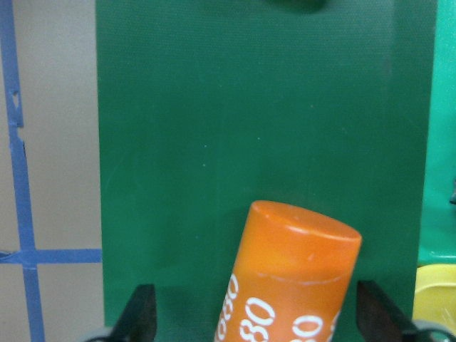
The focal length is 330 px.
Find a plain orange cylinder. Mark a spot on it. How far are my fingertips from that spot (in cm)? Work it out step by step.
Where the fingertips would meet: at (253, 290), depth ~ 16.0 cm
Plain orange cylinder: at (298, 253), depth ~ 12.0 cm
Forward = object depth - fingertip depth = 12.0 - 16.0 = -4.0 cm
Right of the fingertips ~ 1.3 cm
Down from the fingertips ~ -2.8 cm
Distance = sqrt(forward**2 + right**2 + down**2) = sqrt((-4.0)**2 + 1.3**2 + (-2.8)**2) = 5.1 cm
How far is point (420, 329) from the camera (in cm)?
10.8
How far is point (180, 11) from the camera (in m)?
0.14
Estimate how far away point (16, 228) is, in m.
0.22
